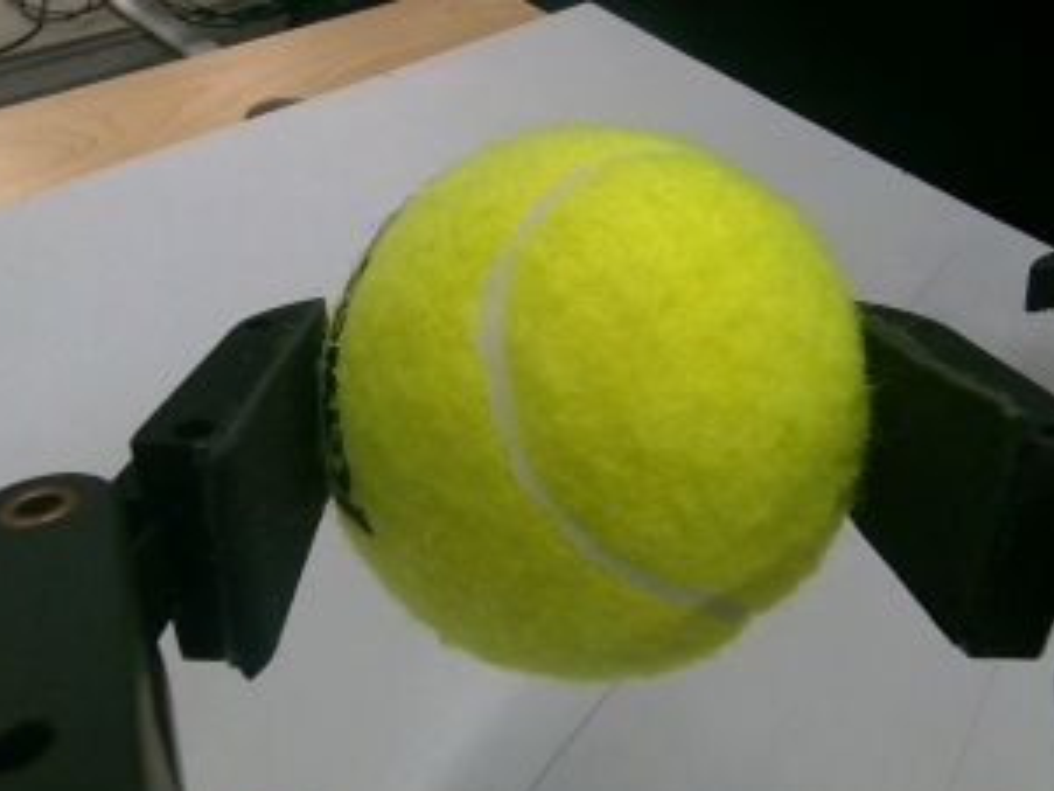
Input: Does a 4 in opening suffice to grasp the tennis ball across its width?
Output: yes
